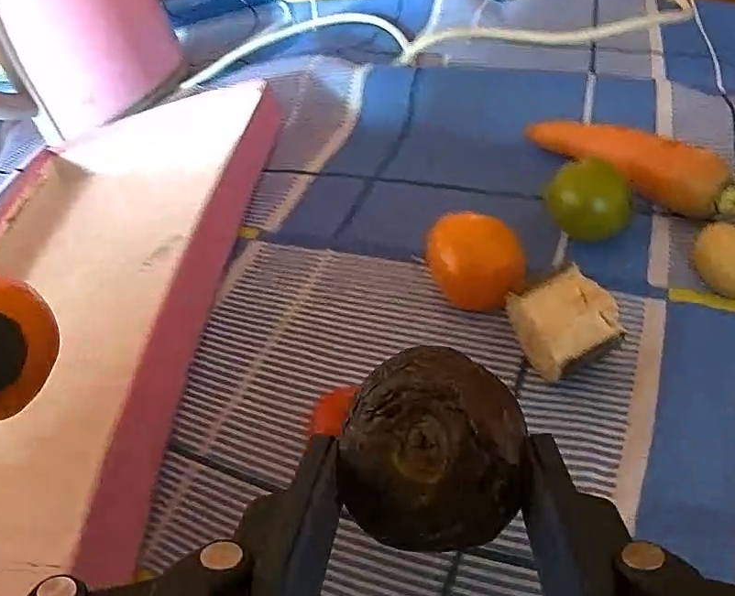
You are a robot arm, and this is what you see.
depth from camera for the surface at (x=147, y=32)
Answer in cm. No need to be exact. Roughly 39 centimeters from the viewpoint.
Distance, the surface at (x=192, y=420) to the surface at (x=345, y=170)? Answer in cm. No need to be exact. Around 15 centimeters.
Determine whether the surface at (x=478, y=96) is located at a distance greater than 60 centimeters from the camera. Nope
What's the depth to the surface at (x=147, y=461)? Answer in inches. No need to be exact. I'd say 7 inches.
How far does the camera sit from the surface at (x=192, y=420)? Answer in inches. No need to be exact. Roughly 8 inches.
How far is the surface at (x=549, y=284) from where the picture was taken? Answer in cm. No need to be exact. Approximately 17 centimeters.
